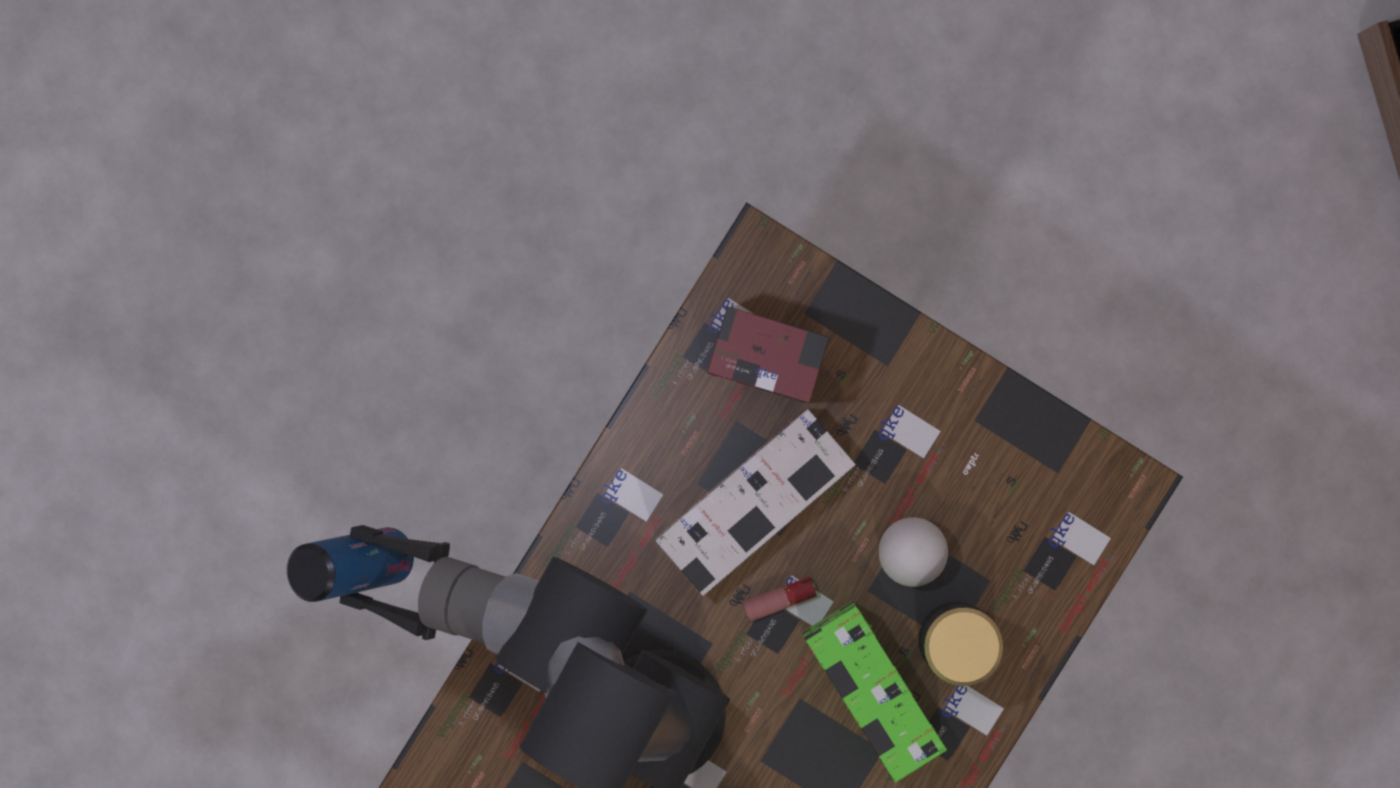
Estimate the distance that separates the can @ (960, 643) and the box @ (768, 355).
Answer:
Approx. 0.33 meters.
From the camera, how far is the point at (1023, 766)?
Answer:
Approx. 4.41 meters.
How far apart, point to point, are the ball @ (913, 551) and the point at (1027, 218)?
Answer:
Approx. 0.97 meters.
